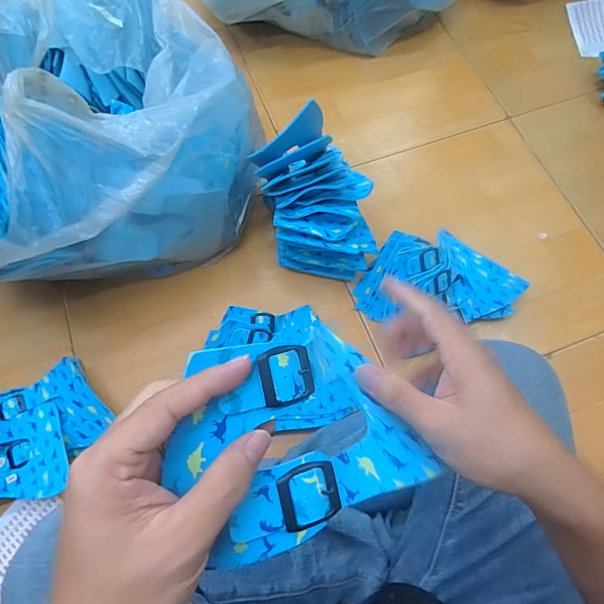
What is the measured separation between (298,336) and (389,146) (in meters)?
0.410

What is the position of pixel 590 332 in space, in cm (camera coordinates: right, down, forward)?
(41.9, 4.5, 63.9)

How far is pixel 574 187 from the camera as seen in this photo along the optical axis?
73.2 cm

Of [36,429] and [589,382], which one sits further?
[589,382]

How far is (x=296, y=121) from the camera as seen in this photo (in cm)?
53.0

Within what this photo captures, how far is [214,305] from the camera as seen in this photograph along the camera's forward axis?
0.661 metres

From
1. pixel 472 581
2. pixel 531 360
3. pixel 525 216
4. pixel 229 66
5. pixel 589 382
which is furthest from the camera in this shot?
pixel 525 216

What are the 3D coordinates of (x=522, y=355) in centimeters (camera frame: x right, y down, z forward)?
(22.4, 5.4, 44.8)

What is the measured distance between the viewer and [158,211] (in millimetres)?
545

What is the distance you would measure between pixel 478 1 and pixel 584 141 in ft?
1.267

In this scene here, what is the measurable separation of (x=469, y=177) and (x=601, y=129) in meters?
0.271

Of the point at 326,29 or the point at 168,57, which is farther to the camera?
the point at 326,29

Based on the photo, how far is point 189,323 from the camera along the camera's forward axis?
2.135 feet

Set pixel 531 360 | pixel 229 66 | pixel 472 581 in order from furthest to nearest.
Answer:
1. pixel 229 66
2. pixel 531 360
3. pixel 472 581

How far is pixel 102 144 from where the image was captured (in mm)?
424

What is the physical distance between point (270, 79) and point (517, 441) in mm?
789

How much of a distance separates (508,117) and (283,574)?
2.639ft

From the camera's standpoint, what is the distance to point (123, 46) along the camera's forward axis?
0.580 m

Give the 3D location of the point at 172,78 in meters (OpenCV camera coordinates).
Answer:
(-0.162, -0.280, 0.552)

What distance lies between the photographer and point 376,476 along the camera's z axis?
0.246 metres

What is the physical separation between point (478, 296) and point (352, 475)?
1.518 ft

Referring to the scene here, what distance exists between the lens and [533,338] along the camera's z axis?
63.6 cm

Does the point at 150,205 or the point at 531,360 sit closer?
the point at 531,360
